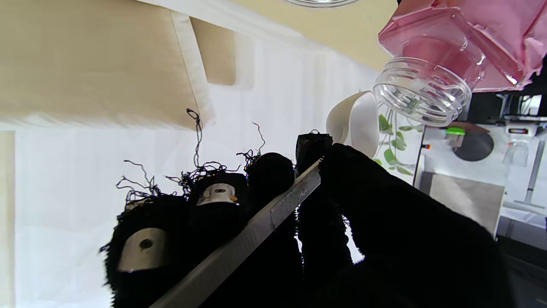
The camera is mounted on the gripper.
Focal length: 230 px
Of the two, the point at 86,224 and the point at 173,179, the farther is the point at 173,179.
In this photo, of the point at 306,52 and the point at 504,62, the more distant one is the point at 306,52.
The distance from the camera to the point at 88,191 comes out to 0.351 meters.
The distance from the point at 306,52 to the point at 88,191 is 0.567 meters.
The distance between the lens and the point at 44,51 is 0.318 meters.
